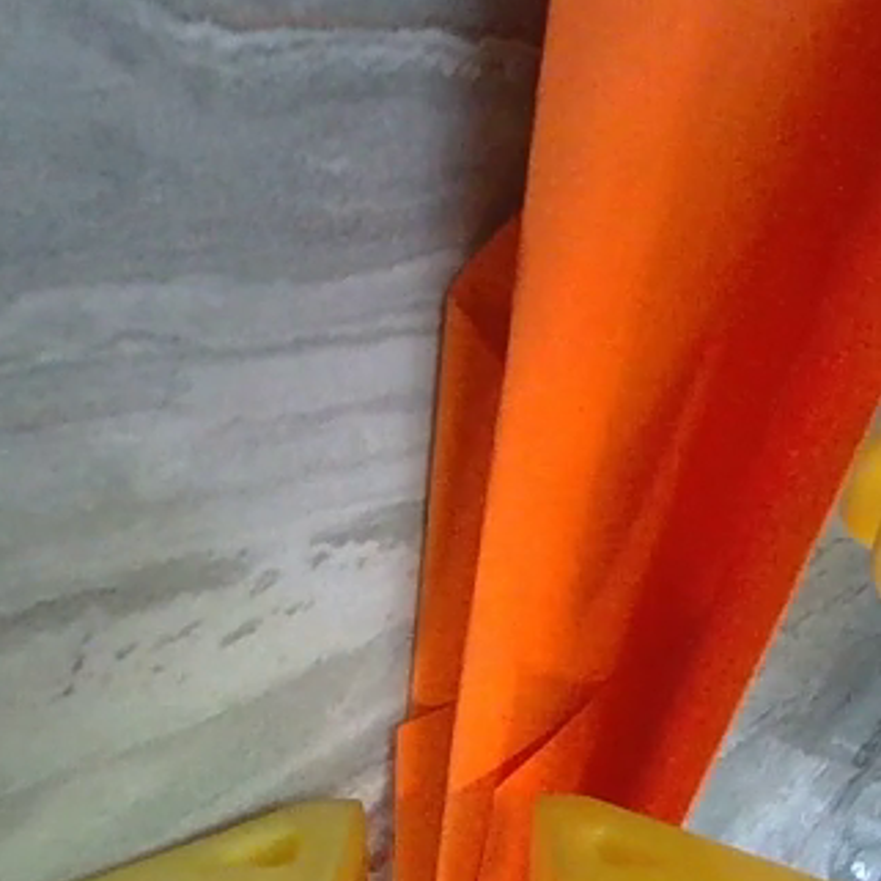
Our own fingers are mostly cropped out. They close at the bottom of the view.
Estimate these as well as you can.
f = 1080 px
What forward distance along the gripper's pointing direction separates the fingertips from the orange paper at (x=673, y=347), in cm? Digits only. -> 2.7
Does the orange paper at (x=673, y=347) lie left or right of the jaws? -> right
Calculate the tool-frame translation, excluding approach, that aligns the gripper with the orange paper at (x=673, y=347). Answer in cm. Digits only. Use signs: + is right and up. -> 2.1, 3.7
